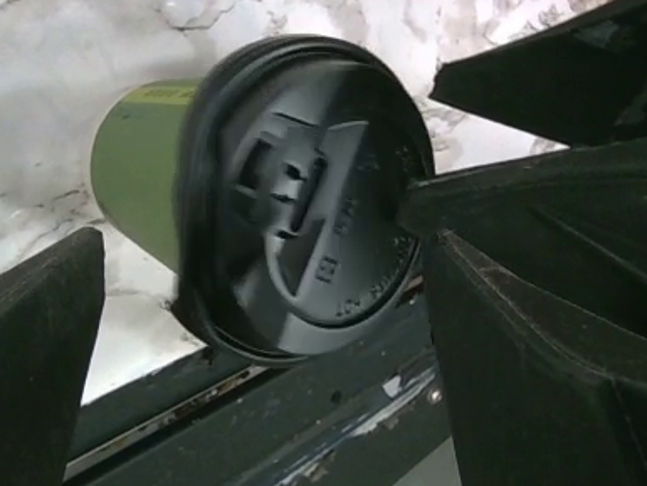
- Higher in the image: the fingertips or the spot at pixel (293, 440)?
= the fingertips
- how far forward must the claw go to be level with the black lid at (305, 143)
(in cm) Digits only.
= 3.0
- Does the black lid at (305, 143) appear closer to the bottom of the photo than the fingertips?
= no
